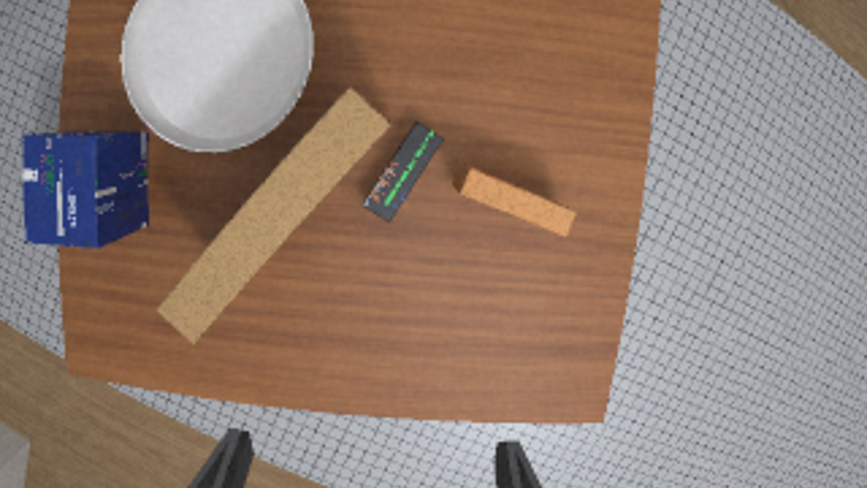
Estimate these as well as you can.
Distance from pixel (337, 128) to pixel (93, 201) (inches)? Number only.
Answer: 6
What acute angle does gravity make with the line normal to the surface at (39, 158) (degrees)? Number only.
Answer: 0
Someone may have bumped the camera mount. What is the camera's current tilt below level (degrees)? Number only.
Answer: 78
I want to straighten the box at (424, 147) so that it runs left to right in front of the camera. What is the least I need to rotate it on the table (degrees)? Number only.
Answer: 57
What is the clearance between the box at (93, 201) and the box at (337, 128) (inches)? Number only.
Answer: 2
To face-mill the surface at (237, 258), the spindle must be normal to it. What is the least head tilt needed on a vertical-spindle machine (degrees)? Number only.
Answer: 0
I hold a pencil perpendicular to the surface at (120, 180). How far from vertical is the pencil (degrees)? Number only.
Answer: 90
